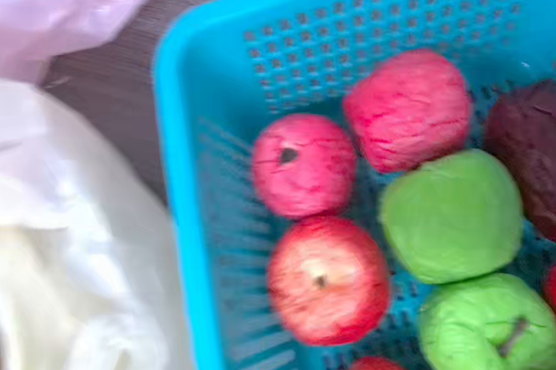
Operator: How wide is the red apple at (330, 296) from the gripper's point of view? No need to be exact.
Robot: 0.07 metres.
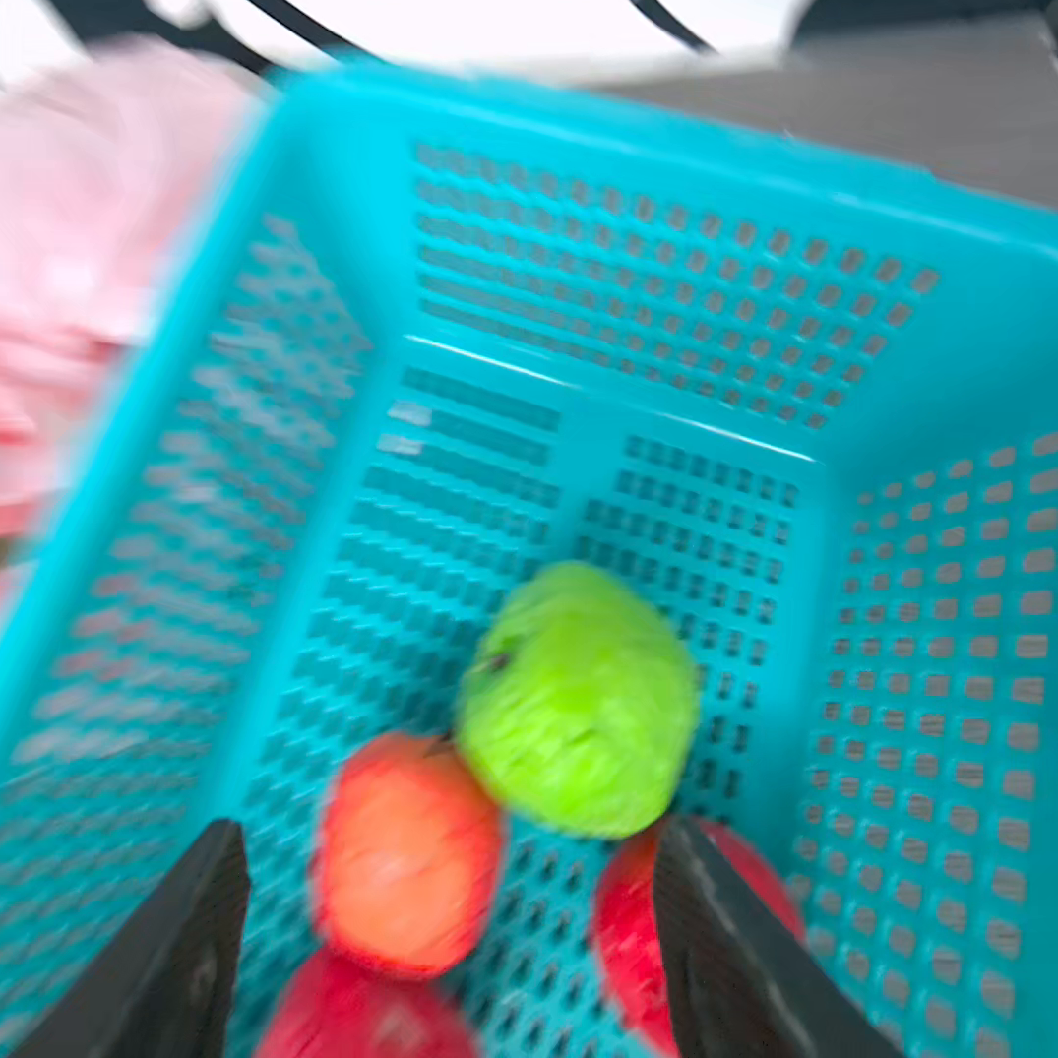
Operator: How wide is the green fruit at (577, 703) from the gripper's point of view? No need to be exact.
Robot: 0.07 metres.
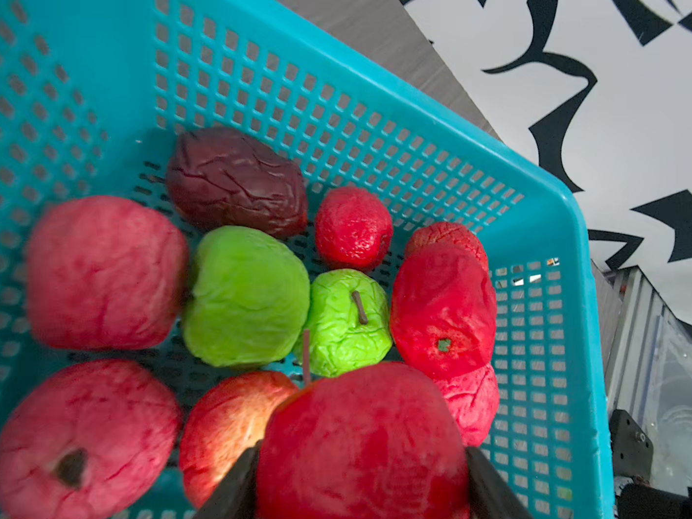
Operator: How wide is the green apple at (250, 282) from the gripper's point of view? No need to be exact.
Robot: 0.06 metres.
